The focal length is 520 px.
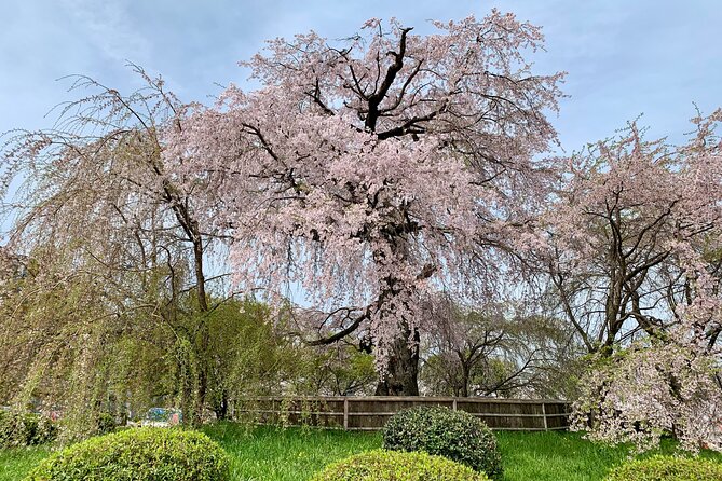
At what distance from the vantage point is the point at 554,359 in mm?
12742

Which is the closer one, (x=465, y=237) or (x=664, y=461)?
(x=664, y=461)

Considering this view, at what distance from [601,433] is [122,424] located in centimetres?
683

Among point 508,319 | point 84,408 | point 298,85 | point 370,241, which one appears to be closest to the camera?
point 84,408

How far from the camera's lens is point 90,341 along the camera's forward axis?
5457 millimetres

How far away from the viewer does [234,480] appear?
4.90 meters

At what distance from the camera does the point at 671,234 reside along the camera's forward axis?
8.81 meters

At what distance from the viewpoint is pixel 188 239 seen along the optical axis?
843 centimetres

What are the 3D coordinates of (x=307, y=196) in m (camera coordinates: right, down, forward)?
(-0.83, -0.67, 8.02)

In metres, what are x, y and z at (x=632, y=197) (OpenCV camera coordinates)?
(4.48, -0.70, 8.62)

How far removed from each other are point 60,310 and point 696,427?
740 centimetres

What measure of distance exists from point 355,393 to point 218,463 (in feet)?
34.5

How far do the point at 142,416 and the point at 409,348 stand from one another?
4776 millimetres

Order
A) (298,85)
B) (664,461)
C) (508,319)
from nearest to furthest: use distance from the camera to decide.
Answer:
(664,461) → (298,85) → (508,319)

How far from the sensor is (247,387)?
7586mm

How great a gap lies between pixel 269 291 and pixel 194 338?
1222 millimetres

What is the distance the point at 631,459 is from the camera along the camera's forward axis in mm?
5836

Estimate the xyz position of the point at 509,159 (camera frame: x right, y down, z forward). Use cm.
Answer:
(297, -162, 1042)

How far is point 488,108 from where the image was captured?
415 inches

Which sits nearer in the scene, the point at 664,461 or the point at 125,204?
the point at 664,461

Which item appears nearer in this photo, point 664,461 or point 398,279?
point 664,461

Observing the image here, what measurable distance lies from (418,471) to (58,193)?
520 cm

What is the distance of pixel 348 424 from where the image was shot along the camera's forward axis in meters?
9.21
